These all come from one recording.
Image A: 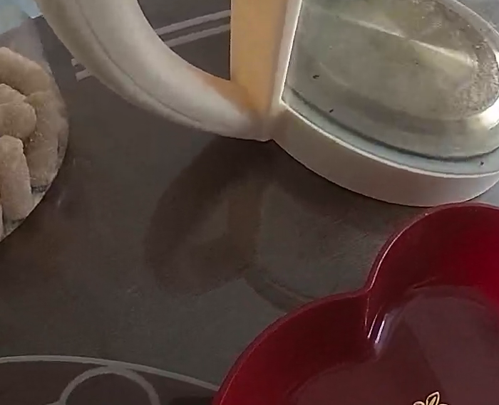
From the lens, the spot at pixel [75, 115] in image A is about 18.9 cm away.
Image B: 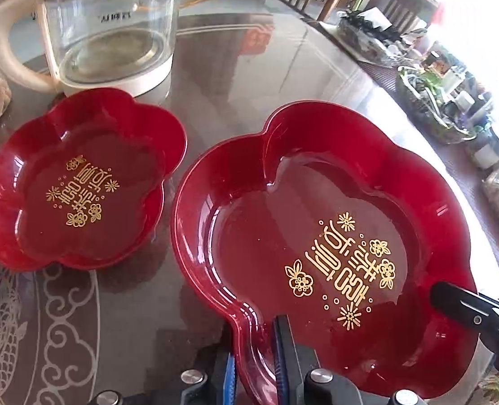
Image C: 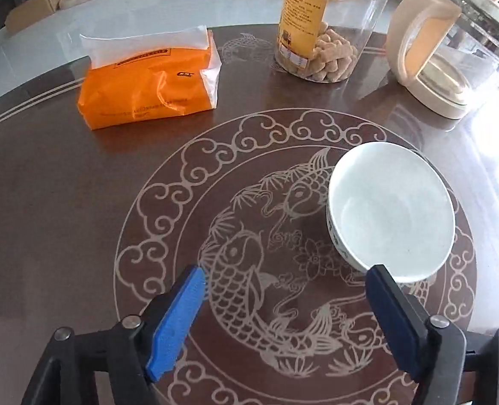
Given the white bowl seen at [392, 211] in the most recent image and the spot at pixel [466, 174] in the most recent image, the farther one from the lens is the spot at pixel [466, 174] in the most recent image.
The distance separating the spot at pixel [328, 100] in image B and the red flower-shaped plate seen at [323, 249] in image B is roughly 27.7 cm.
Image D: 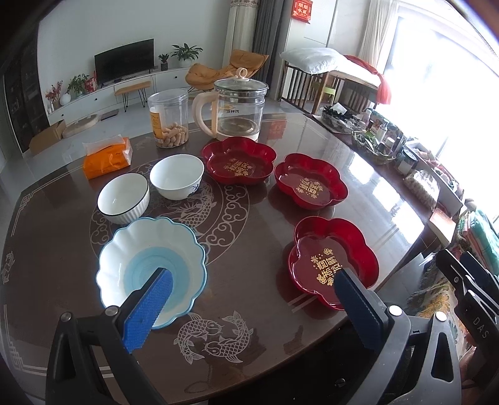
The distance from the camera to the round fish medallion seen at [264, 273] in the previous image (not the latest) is 20.4 cm.
